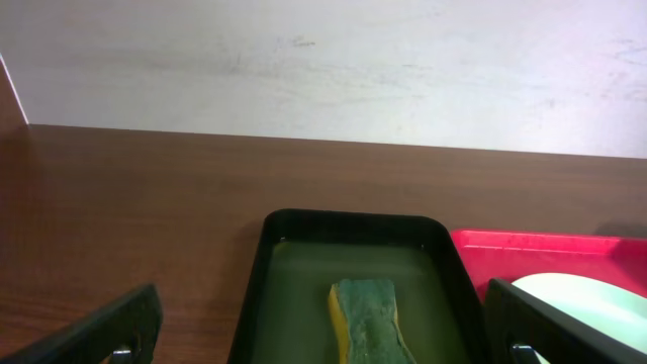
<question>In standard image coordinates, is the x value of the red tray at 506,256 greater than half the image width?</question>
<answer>yes</answer>
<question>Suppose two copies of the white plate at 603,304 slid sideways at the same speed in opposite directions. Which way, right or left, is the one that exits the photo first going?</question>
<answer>right</answer>
